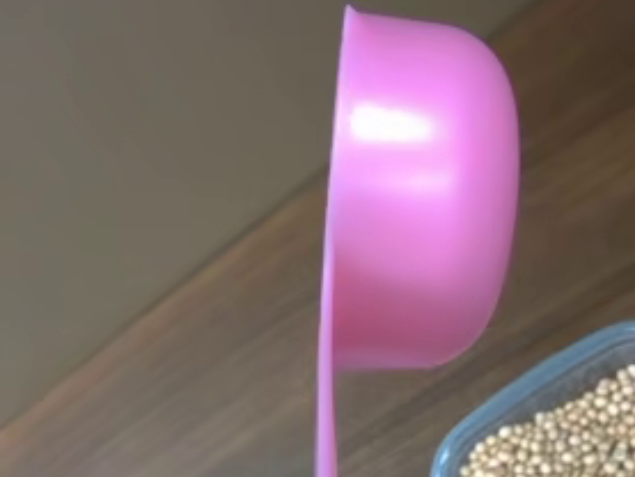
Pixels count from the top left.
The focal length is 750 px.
nearer to lens (the surface at (177, 40) / the surface at (108, 418)): surface at (177, 40)
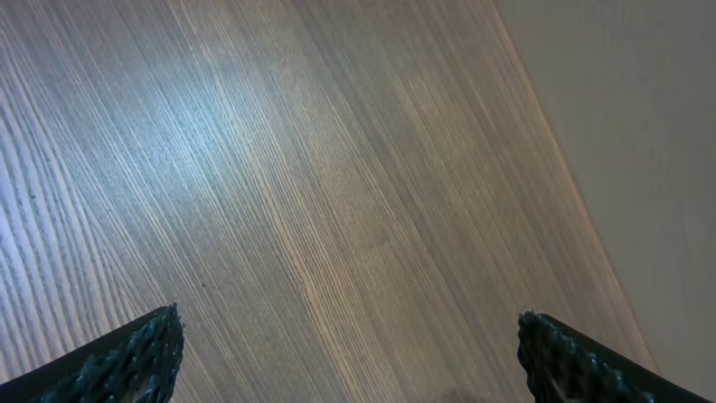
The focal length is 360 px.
nearer to lens (the surface at (378, 348) / the surface at (424, 96)): surface at (378, 348)
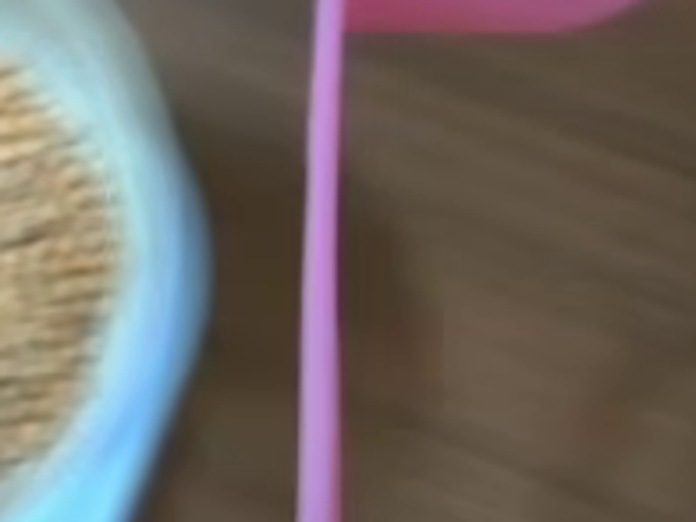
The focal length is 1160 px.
nearer to lens (the surface at (72, 410) / the surface at (484, 58)): surface at (72, 410)
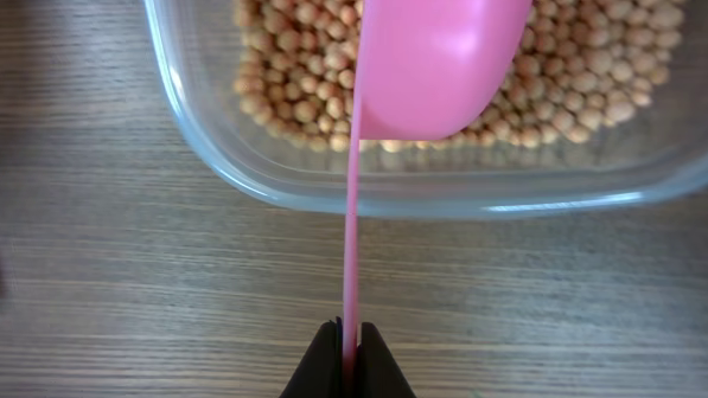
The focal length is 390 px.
nearer to lens (the surface at (69, 75) / the surface at (574, 396)): surface at (69, 75)
